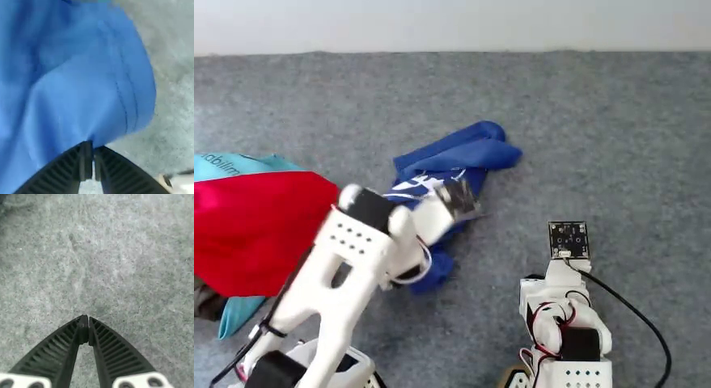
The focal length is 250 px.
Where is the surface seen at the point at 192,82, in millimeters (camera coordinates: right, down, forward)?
(72, -11, 187)

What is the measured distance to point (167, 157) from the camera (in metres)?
0.22

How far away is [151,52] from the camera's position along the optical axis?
17.2 cm

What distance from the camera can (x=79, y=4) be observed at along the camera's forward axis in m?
0.15

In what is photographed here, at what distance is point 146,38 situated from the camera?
168 mm

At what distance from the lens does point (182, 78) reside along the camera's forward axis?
7.27 inches

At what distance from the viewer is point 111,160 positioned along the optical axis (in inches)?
4.58

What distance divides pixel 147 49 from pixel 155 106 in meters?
0.05

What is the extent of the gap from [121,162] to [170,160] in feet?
0.41

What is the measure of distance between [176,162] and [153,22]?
0.429 ft

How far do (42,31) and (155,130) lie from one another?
119 millimetres

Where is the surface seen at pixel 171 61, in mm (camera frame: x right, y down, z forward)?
(53, -25, 177)

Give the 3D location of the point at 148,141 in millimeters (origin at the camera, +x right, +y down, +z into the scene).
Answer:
(44, 39, 211)

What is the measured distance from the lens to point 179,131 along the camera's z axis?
0.681 feet

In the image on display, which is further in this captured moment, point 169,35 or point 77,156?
point 169,35

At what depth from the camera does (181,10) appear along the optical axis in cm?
15.9

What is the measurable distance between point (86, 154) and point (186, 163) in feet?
0.46

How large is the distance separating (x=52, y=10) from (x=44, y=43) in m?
0.02

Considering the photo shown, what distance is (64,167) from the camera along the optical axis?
0.357 ft
